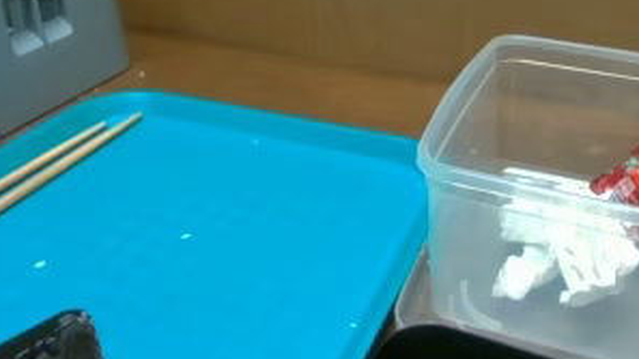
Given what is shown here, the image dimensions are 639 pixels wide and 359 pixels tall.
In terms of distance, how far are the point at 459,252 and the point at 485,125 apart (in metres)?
0.115

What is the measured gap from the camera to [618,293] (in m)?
0.303

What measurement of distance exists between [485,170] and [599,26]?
0.681ft

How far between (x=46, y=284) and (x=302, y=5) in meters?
0.368

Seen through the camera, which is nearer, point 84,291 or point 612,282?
point 612,282

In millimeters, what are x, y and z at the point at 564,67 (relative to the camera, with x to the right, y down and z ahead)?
(158, -71, 428)

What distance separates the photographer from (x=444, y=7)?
1.991ft

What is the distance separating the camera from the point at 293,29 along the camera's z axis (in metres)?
0.691

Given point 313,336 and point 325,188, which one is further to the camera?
point 325,188

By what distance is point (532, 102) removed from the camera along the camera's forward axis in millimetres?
447

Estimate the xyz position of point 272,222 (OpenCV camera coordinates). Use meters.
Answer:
(-0.027, 0.025, 0.450)

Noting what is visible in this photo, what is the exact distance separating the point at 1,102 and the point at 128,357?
0.285 m

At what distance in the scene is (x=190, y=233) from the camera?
1.452 feet

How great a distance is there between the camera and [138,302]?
39.5 centimetres

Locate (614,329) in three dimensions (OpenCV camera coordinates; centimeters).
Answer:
(13.6, 7.0, 31.4)

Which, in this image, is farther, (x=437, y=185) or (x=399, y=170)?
(x=399, y=170)

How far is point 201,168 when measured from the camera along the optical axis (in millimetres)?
507

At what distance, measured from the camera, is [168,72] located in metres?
0.673

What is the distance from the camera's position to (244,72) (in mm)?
670

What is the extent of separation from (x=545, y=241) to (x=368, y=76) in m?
0.374

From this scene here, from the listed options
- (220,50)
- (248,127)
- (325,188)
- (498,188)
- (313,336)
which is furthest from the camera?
(220,50)

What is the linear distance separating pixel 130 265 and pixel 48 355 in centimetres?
33.6

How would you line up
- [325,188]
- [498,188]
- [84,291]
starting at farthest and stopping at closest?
[325,188], [84,291], [498,188]
